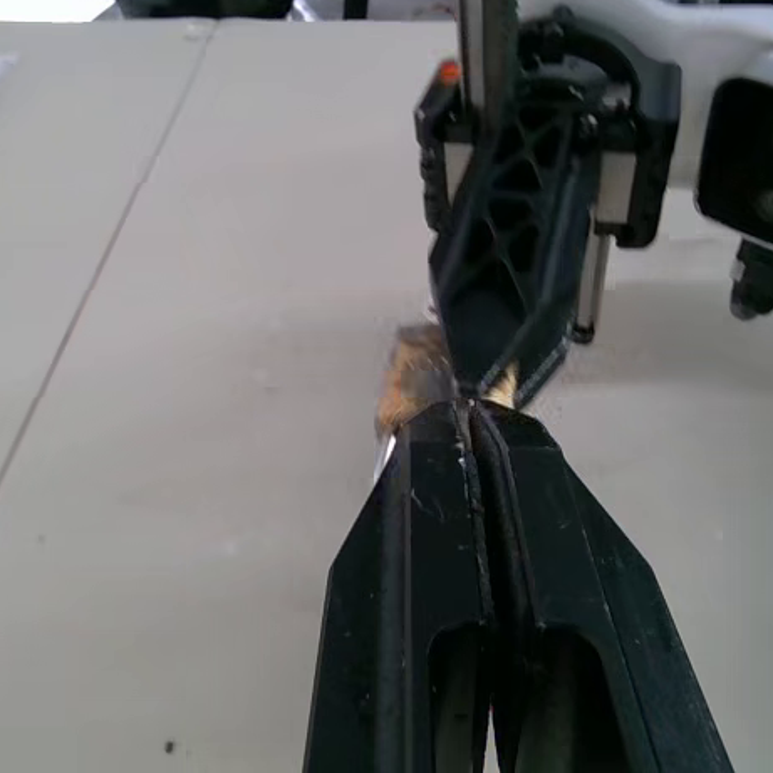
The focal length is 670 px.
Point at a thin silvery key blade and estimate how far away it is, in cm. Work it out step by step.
Position in the image: (485, 27)
Edge pixels: (460, 51), (515, 50)
Apparent span = √((515 - 460)² + (51 - 50)²) = 55 px
Real span ≈ 1.2 cm
Distance from the camera = focal length × real span / apparent span = 670 × 1.2 / 55 = 14.6 cm
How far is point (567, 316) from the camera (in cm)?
12.2
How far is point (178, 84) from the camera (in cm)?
53.6
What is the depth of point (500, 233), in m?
0.120
